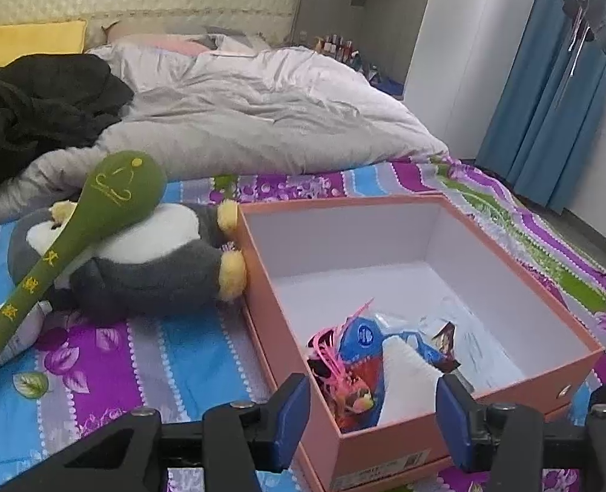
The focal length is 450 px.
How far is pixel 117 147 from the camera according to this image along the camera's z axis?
0.70 m

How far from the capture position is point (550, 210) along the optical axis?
2.28 m

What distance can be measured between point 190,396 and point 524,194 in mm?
2325

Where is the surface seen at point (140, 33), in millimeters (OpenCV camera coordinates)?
(-699, -880, 1655)

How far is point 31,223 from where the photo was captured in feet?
1.64

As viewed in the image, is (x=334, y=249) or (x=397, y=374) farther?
(x=334, y=249)

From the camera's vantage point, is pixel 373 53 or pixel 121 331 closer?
pixel 121 331

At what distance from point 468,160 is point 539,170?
1.517 feet

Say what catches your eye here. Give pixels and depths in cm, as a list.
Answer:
- long green plush spoon (42,275): 43.6 cm

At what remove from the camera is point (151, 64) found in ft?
3.62

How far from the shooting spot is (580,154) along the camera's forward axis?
2.04 metres

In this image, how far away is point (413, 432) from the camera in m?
0.32

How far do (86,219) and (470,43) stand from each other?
2.11 m

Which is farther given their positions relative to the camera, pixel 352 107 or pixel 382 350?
pixel 352 107

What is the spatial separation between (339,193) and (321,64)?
78.3 centimetres

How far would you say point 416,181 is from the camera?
0.93m

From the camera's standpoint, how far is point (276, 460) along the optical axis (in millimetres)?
93

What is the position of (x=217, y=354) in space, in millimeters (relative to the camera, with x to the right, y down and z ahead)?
(-99, 121, 500)
